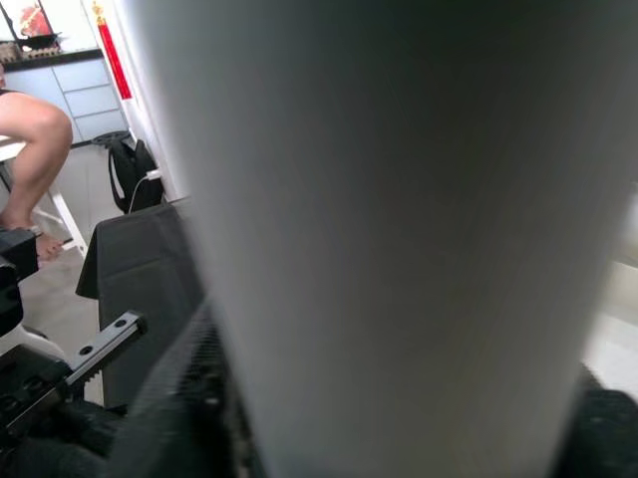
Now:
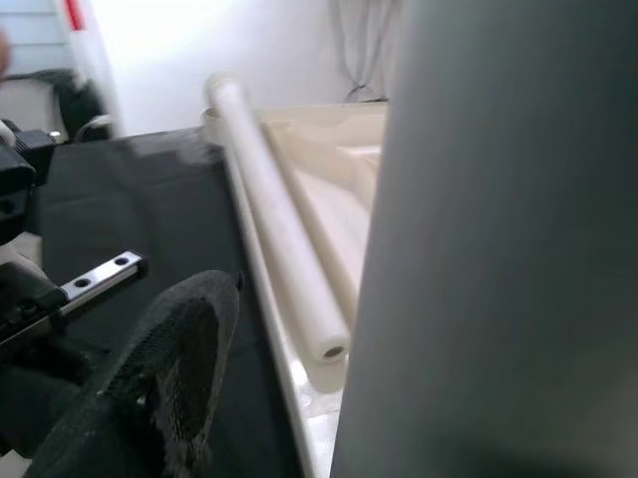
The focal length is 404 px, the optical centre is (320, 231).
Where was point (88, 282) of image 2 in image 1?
[91, 348]
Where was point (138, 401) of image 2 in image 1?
on the gripper
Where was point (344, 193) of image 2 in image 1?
hidden
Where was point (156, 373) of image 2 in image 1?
on the gripper
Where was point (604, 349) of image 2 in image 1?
on the gripper
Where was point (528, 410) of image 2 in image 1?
out of view
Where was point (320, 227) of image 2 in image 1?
hidden
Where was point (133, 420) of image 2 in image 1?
on the gripper
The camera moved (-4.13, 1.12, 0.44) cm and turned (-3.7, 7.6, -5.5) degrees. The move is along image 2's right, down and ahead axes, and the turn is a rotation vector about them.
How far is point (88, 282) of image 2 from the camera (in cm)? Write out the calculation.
Match in image 1: (91, 348)
Lens distortion: small
Without the rotation = (91, 348) rotated by (3.7, -7.6, 5.5) degrees = (8, 303)
Shift in x = 8 - 88 = -80 px
Pixels from centre = 8 - 320 = -312 px
Depth = (focal length * move right - pixels from centre * move ahead) / shift = (404 * (-4.13) - (-312) * 0.44) / (-80) = (-1668.52 - (-137.28)) / (-80) = -1531.24 / (-80) = 19.1 cm
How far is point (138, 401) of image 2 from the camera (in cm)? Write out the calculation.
Match in image 1: it moves with the camera, so can't triangulate
Depth by eye: about 5.9 cm
